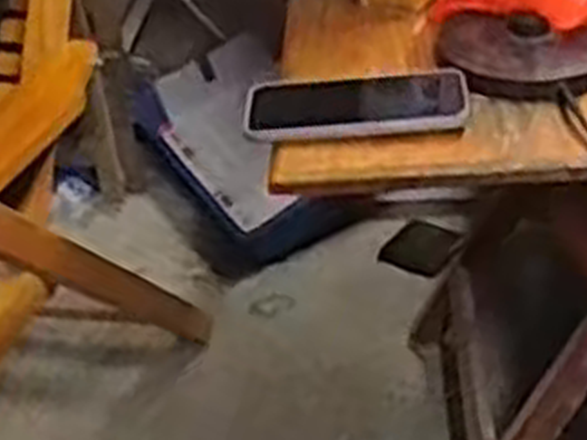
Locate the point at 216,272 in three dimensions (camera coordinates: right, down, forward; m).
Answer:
(-0.100, 0.069, 1.659)

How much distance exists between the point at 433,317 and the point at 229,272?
316mm

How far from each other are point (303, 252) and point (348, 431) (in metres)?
0.31

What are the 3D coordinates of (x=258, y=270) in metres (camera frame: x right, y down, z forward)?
(-0.045, 0.066, 1.630)

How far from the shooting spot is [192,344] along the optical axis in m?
1.54

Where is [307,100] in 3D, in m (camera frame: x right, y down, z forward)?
(0.012, -0.103, 1.078)

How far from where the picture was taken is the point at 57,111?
110.2 cm

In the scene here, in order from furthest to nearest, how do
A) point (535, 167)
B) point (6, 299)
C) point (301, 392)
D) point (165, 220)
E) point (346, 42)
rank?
point (165, 220) → point (301, 392) → point (6, 299) → point (346, 42) → point (535, 167)

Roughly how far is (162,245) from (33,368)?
26.1cm

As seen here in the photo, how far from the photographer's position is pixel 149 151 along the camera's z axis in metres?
1.76

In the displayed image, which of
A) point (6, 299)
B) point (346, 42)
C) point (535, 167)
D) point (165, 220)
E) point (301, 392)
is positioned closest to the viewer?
point (535, 167)

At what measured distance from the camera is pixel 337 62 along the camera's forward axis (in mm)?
967

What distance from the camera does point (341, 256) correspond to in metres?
1.62

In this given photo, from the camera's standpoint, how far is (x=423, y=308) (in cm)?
150.3

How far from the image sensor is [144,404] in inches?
57.97

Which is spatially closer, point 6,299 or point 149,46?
point 6,299

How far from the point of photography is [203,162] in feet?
5.97

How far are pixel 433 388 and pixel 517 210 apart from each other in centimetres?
22.6

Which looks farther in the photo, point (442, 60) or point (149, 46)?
point (149, 46)

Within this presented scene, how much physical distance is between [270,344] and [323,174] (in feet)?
2.23

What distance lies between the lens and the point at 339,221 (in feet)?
5.42

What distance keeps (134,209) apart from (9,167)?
74.4 centimetres

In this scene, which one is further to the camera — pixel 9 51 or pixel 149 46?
pixel 149 46
